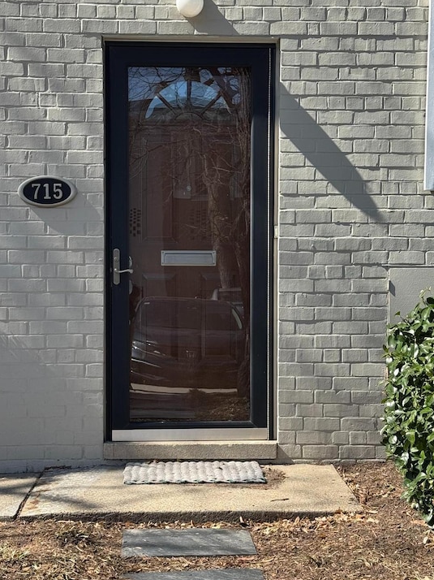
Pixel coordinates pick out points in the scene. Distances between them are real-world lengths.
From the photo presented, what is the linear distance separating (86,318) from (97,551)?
5.32ft

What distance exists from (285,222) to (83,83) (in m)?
1.51

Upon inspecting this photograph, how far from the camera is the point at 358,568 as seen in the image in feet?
11.4

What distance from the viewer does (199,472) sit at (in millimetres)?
4731

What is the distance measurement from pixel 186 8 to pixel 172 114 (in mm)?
642

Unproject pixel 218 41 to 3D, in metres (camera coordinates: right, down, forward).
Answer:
(0.01, -1.55, 4.99)

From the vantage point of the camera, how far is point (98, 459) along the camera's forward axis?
493cm

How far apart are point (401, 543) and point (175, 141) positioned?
2.75 m

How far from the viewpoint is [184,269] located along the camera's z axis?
5.07 meters

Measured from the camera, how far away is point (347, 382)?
5041 mm

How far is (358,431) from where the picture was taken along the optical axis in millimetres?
5060

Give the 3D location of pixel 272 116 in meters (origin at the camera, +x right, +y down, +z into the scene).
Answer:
(0.35, -1.10, 5.06)

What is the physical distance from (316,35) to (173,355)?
7.22 ft

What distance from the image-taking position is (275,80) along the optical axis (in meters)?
5.04

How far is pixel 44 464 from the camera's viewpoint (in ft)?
16.1

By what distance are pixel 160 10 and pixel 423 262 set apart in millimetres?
2274

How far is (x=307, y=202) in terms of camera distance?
5.01 m

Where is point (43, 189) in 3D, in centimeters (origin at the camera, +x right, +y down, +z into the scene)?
(-107, -62, 489)
